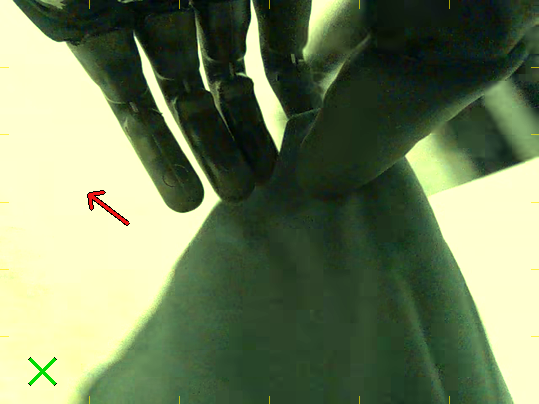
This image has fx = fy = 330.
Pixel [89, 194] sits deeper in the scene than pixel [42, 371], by 12 cm.
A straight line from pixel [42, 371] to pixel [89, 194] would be 30 cm long.
